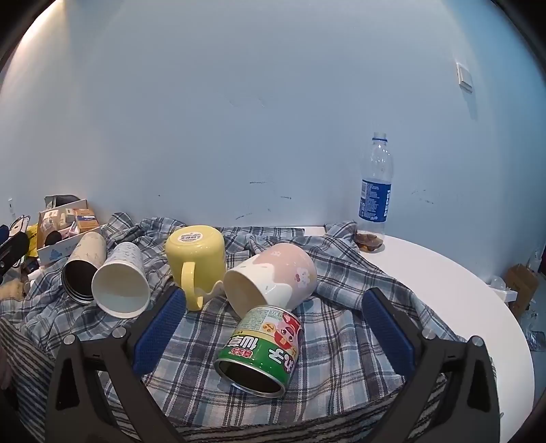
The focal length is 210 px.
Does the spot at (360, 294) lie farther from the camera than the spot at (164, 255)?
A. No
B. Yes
A. No
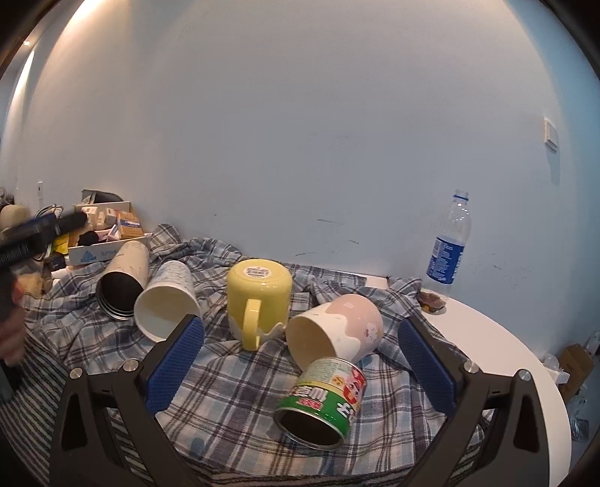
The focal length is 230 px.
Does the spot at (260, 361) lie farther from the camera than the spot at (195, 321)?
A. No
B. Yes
B. Yes
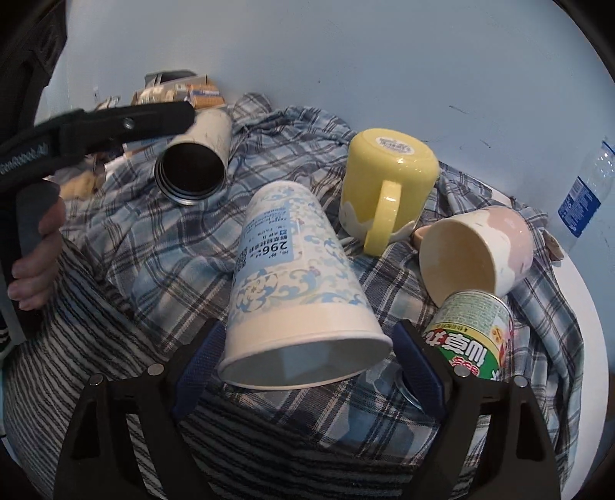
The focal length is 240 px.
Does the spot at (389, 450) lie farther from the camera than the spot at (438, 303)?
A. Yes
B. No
B. No
